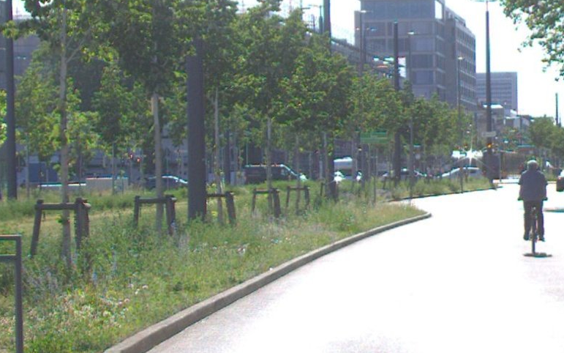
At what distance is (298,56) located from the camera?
61490 millimetres

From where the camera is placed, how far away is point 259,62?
51.2 meters

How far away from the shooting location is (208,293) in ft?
89.9

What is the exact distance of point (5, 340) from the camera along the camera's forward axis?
1912cm

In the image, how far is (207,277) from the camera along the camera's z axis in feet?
95.3

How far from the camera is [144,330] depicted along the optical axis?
2063 centimetres

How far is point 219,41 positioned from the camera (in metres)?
45.6

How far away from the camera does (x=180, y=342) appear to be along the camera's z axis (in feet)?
68.9
